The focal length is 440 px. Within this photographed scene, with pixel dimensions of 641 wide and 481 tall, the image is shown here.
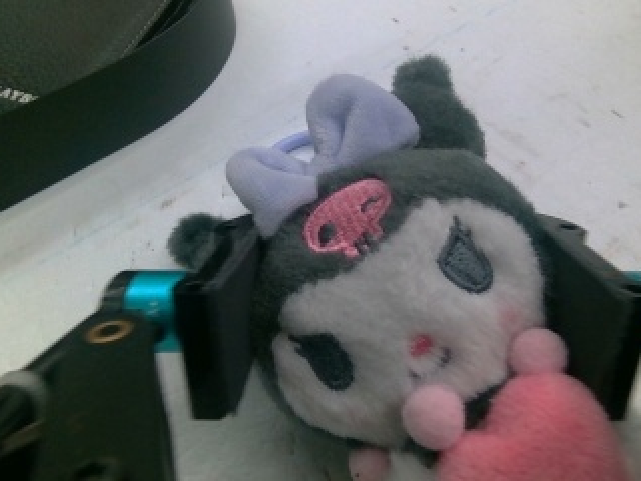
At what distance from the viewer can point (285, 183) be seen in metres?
0.092

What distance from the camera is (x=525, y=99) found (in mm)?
163

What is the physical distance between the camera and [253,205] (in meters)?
0.084

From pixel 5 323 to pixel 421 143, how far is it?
0.125m

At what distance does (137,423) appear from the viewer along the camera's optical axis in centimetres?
5.1

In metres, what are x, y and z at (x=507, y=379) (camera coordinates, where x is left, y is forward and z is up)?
(-0.029, 0.064, -0.021)

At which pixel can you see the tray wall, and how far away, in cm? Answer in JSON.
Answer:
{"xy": [81, 129], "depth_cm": 14.4}

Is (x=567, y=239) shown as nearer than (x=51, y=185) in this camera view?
Yes

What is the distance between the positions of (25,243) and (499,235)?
14.1cm

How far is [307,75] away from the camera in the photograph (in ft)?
0.577

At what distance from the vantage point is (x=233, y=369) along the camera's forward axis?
77 millimetres

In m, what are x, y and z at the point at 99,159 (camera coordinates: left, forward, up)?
(0.077, 0.156, 0.028)

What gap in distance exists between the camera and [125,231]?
0.465 ft

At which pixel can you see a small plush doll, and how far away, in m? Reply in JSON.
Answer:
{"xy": [401, 301], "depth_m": 0.065}

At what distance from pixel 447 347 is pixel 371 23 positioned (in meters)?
0.171

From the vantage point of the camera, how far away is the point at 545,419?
0.200 ft

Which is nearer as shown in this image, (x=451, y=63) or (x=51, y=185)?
(x=51, y=185)

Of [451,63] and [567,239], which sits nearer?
[567,239]

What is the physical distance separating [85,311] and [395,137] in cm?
9.9
